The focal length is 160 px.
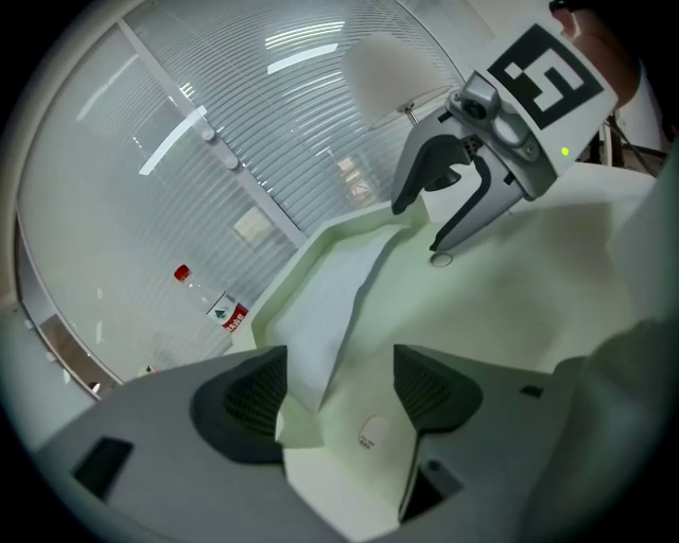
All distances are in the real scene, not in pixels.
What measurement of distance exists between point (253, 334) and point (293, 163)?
38.1cm

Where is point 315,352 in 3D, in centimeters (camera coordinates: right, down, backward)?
(-3.3, 9.6, -17.4)

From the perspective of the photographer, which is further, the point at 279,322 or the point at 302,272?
the point at 302,272

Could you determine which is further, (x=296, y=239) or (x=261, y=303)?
(x=296, y=239)

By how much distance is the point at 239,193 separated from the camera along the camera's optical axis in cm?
31.7

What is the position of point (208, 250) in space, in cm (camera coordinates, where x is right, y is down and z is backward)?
(-34.1, -5.0, -33.2)

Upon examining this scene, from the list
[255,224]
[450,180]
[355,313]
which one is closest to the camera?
[355,313]

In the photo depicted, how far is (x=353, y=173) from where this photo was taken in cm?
39.4

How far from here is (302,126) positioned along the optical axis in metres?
0.314

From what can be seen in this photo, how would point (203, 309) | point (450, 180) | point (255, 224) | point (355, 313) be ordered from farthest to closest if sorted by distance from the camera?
point (255, 224), point (450, 180), point (203, 309), point (355, 313)

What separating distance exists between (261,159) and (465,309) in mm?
469

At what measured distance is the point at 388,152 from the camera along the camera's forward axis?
1.306ft

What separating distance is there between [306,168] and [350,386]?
0.439m

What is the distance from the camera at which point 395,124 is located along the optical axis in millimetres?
372

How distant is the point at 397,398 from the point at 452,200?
316mm

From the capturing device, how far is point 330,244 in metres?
0.346

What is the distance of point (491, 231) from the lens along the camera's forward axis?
0.152 meters

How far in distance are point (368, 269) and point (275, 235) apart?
0.268 meters

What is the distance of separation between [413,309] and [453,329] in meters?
0.045

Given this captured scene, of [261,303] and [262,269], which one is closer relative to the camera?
[261,303]

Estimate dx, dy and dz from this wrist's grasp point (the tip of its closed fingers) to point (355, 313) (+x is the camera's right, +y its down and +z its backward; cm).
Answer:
(0.7, -0.1, -8.1)

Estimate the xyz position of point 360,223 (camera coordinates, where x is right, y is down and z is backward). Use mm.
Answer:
(31, -89, -292)

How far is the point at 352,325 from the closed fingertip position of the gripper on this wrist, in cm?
7.2

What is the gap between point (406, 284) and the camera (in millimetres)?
180

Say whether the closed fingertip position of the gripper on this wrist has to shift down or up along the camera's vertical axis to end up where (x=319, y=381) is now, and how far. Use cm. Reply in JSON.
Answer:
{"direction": "down", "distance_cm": 5.9}

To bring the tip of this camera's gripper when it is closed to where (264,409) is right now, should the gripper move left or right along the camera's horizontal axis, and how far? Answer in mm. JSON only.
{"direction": "left", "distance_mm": 46}

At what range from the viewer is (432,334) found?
0.399ft
